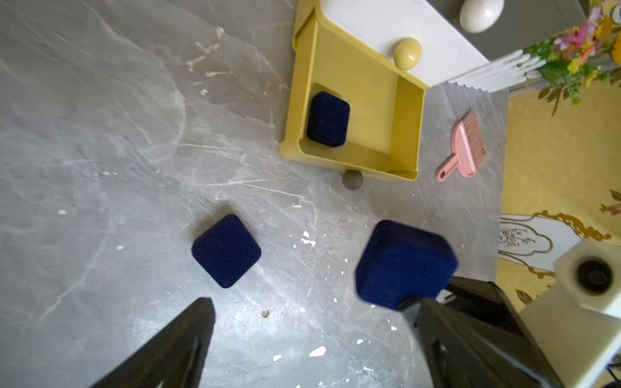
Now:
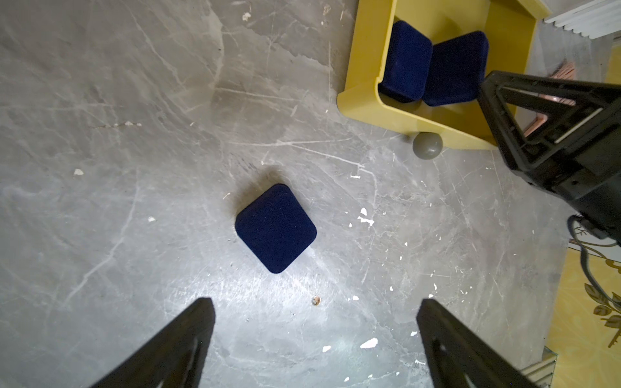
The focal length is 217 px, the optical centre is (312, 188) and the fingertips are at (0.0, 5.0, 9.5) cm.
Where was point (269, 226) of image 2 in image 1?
[219, 248]
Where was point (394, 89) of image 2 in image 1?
[321, 139]
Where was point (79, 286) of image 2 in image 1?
[53, 306]
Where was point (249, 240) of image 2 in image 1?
[203, 261]
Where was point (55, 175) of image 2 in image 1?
[42, 215]
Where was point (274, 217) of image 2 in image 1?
[224, 241]
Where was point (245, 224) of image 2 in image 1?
[199, 248]
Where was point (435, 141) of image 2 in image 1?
[358, 177]
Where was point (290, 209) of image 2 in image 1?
[238, 234]
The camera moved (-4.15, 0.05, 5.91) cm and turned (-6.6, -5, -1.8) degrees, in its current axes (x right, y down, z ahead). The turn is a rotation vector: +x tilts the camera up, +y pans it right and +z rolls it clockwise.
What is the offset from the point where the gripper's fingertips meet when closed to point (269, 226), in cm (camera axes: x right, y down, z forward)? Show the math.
In image 1: (219, 248)
Lens distortion: small
Without the rotation = (219, 248) rotated by (6.6, 5, 1.8) degrees = (241, 218)
Parallax in x = 241 - 269 = -28 px
Pixels from centre = 241 - 312 = -71 px
Depth = (focal length * move right - pixels from centre * move ahead) / parallax = (217 * (-4.15) - (-71) * 5.91) / (-28) = (-900.55 - (-419.61)) / (-28) = -480.94 / (-28) = 17.2 cm
Right of the camera ≈ -3.4 cm
Down from the camera ≈ 2.8 cm
From the fingertips = (right, down, depth) - fingertips = (-3.4, 2.8, 17.2) - (0.0, 5.0, 9.5) = (-3.4, -2.2, 7.7) cm
If I closed now, would that point be between the fingertips? no
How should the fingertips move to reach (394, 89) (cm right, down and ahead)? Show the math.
In image 1: (321, 139)
Lens distortion: small
Without the rotation = (321, 139) rotated by (6.6, 5, 1.8) degrees = (343, 112)
Parallax in x = 343 - 394 = -51 px
Pixels from centre = 343 - 312 = 31 px
Depth = (focal length * move right - pixels from centre * move ahead) / parallax = (217 * (-4.15) - 31 * 5.91) / (-51) = (-900.55 - 183.21) / (-51) = -1083.76 / (-51) = 21.3 cm
Right of the camera ≈ 8.0 cm
Down from the camera ≈ -9.0 cm
From the fingertips = (right, down, depth) - fingertips = (8.0, -9.0, 21.3) - (0.0, 5.0, 9.5) = (8.0, -14.0, 11.8) cm
If I closed now, would that point be between the fingertips? no
